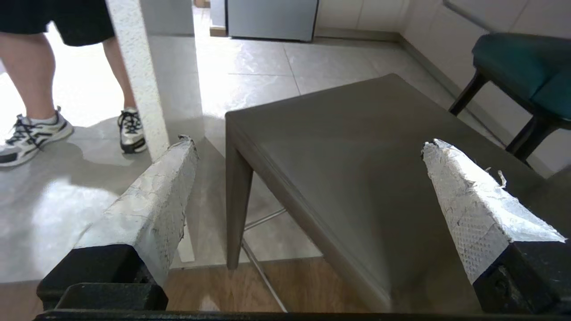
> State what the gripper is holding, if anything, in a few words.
Nothing; the gripper is empty.
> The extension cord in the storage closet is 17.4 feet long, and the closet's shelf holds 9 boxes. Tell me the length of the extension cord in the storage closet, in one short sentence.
The extension cord in the storage closet is 17.4 feet long.
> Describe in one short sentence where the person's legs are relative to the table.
The person's legs are to the left of the table.
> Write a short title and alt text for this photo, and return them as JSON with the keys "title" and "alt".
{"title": "Gripper above a bare table", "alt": "A gripper with two whitish, tape-wrapped fingers reaches over a grey-brown table, with a dark green padded seat to the right and a person's legs in sneakers to the left."}
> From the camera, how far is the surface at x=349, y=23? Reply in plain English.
Approximately 2.188 meters.
